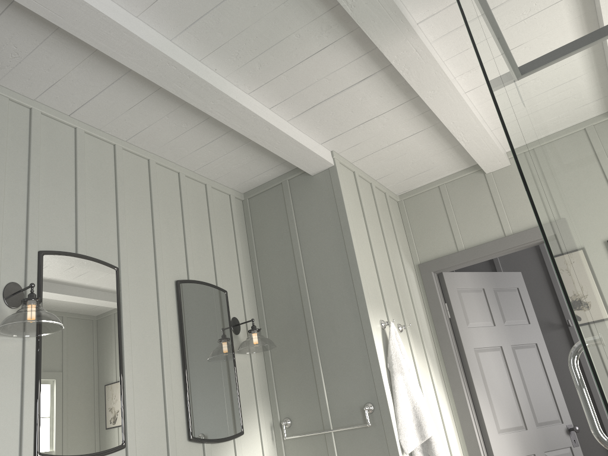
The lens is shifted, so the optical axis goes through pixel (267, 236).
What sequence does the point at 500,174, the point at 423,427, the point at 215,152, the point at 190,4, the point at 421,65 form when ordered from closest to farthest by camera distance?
1. the point at 190,4
2. the point at 421,65
3. the point at 423,427
4. the point at 215,152
5. the point at 500,174

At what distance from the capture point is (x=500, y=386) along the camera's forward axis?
3636 mm

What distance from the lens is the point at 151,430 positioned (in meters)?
2.43

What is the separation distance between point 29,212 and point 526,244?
304cm

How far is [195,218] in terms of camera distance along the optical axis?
3220 mm

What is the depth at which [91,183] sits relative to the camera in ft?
8.66

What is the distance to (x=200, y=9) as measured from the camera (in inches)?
84.3

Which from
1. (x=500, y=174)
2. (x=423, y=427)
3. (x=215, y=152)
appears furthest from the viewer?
(x=500, y=174)

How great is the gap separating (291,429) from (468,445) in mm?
1237

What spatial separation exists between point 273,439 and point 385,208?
179 centimetres

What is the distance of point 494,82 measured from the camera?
35.8 inches

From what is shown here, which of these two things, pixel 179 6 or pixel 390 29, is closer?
pixel 179 6

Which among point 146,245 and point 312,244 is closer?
point 146,245

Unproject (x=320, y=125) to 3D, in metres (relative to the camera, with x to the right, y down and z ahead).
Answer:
(0.31, -0.65, 3.06)

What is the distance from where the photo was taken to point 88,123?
107 inches

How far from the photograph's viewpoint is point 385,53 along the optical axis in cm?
241

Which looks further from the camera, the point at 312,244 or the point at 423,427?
the point at 312,244

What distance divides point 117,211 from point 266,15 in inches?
48.0

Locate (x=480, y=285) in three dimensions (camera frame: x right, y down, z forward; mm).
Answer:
(1603, 373, 3943)

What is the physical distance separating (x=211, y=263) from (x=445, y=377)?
5.95 feet

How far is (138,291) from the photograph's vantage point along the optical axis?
8.70ft

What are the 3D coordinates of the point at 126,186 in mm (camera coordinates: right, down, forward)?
(-759, -271, 2837)

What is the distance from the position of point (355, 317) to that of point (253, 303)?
72 cm
